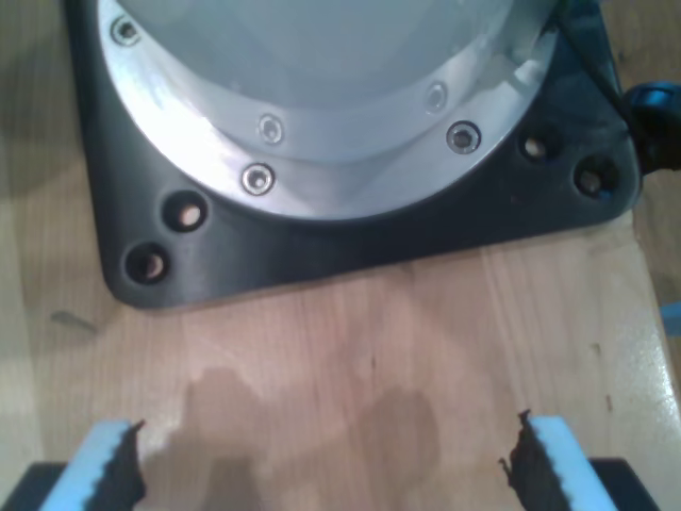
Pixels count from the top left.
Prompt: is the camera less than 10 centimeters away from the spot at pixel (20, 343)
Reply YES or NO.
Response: NO

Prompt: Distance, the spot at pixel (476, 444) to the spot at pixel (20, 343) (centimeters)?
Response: The spot at pixel (476, 444) and the spot at pixel (20, 343) are 12.7 centimeters apart.

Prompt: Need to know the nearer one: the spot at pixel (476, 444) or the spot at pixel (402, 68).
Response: In this photo, of the spot at pixel (476, 444) and the spot at pixel (402, 68), the one closer to the camera is the spot at pixel (402, 68).

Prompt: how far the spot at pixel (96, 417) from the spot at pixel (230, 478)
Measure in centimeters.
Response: The vector from the spot at pixel (96, 417) to the spot at pixel (230, 478) has a length of 4.0 centimeters.

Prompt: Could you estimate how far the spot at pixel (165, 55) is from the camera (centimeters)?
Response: The distance between the camera and the spot at pixel (165, 55) comes out to 11.4 centimeters.

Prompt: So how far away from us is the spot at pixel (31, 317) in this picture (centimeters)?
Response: In this image, the depth of the spot at pixel (31, 317) is roughly 18.1 centimeters.

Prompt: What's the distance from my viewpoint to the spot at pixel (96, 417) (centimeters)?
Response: Looking through the camera, the spot at pixel (96, 417) is about 17.7 centimeters away.

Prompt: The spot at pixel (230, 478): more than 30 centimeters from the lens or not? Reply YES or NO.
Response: NO

